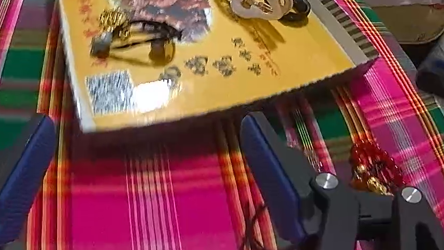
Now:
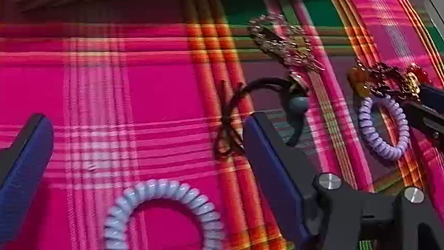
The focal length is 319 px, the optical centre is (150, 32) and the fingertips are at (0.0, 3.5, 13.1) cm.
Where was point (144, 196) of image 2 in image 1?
out of view
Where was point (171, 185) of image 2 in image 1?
out of view
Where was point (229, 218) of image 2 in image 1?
out of view
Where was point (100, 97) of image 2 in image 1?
[156, 221]
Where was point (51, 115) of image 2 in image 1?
[119, 237]
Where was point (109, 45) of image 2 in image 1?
[160, 178]
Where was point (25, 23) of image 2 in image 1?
[91, 160]
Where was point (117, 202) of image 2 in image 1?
out of view
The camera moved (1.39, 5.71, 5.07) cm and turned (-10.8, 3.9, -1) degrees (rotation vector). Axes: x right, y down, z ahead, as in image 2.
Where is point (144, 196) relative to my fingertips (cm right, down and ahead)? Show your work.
In image 1: out of view, so can't triangulate
Depth by eye: about 12.8 cm
Right of the camera: about -0.3 cm
Down from the camera: about 7.3 cm
Offset = (right, down, depth) - fingertips = (-0.3, 7.3, 12.8) - (0.0, 3.5, 13.1) = (-0.3, 3.8, -0.3) cm
Would the fingertips close on that exact spot? no
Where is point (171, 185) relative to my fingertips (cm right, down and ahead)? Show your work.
In image 1: out of view, so can't triangulate
Depth by eye: about 13.3 cm
Right of the camera: about 1.0 cm
Down from the camera: about 7.0 cm
Offset = (right, down, depth) - fingertips = (1.0, 7.0, 13.3) - (0.0, 3.5, 13.1) = (1.0, 3.5, 0.2) cm
Would the fingertips close on that exact spot? no
